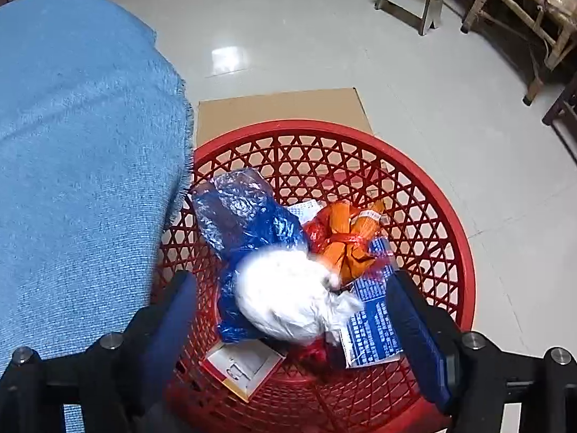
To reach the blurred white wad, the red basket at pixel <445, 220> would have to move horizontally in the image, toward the left.
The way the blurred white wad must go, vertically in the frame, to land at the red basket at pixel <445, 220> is up.
